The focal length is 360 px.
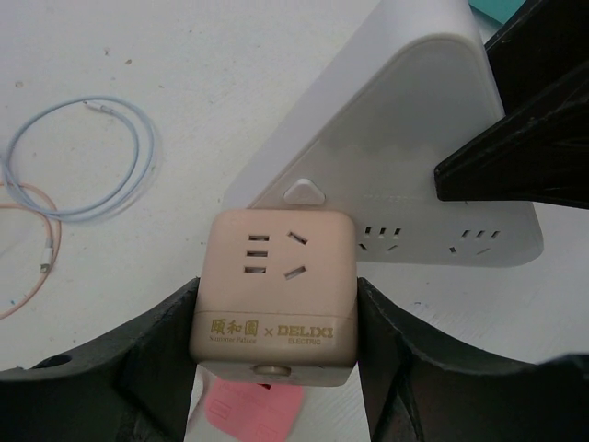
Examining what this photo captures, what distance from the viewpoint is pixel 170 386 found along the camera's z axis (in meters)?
0.102

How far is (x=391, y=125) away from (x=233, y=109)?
0.273 m

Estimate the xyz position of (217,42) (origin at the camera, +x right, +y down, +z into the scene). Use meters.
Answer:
(-0.086, -0.189, 0.372)

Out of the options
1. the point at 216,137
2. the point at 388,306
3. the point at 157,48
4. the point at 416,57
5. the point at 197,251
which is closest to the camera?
the point at 416,57

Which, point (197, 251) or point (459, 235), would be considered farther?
point (197, 251)

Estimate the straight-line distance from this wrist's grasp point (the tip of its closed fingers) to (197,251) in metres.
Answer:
0.179

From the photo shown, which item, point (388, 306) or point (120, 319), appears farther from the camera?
point (120, 319)

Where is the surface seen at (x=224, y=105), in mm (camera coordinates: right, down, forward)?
(-75, -116, 350)

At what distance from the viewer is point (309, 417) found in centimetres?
27.3

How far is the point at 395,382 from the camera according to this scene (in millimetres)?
86

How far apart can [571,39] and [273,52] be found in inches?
12.10

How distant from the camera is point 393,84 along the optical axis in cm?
9.5

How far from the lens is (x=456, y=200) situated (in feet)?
0.410

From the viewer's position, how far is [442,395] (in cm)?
6.0

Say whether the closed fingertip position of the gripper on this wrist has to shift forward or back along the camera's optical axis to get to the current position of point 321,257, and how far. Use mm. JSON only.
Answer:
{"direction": "back", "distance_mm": 24}

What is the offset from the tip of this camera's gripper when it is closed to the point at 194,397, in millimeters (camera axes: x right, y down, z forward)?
(-70, 104, 115)

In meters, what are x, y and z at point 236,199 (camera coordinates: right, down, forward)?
(-0.027, -0.010, 0.153)

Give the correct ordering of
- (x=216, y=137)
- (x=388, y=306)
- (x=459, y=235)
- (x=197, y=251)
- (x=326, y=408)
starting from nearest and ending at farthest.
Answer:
(x=388, y=306)
(x=459, y=235)
(x=326, y=408)
(x=197, y=251)
(x=216, y=137)

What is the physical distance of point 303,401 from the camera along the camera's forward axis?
276 millimetres

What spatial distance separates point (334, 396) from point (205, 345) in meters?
0.202

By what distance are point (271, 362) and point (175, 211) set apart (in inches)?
9.38

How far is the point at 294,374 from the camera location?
0.392 feet

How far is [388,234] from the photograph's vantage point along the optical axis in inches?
6.05

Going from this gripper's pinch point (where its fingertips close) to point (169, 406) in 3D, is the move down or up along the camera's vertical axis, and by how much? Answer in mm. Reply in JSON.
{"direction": "down", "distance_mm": 27}

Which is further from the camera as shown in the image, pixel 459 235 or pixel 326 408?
pixel 326 408

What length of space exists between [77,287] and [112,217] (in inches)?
2.54

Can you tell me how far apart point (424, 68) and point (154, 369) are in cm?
10.3
